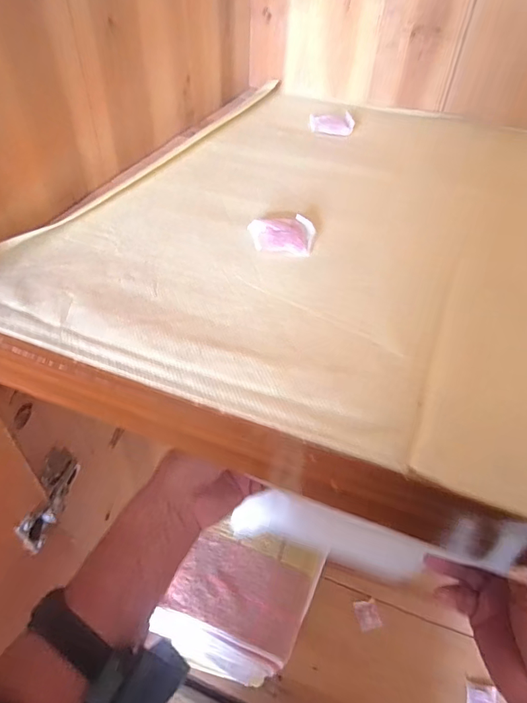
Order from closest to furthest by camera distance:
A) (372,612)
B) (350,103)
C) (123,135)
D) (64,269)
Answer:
1. (64,269)
2. (123,135)
3. (350,103)
4. (372,612)

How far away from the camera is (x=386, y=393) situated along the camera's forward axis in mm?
214

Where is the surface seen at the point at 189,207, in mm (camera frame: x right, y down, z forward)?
(-54, -104, 334)

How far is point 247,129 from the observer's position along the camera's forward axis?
45.1 centimetres

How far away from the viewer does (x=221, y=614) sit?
0.65 meters

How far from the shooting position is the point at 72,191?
0.33 metres

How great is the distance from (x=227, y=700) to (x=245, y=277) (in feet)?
2.34

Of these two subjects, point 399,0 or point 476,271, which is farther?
point 399,0

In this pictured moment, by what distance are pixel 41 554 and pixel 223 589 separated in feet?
1.17

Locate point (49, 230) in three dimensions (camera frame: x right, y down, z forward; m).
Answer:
(-0.137, -0.078, 0.296)

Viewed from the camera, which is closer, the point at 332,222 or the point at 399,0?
the point at 332,222

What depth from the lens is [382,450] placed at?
0.629 feet

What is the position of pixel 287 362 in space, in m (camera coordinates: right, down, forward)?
(0.012, 0.005, 0.227)

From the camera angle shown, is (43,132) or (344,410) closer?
(344,410)

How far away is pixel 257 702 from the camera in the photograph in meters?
0.69

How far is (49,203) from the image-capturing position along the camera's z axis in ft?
1.03

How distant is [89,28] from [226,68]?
223 mm

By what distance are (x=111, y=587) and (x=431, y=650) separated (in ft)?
2.11

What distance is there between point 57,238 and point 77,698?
0.953 feet

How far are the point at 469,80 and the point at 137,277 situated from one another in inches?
15.82

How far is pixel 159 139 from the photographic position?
0.41 metres

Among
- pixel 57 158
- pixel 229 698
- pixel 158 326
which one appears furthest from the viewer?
pixel 229 698

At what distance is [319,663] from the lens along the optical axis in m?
0.74
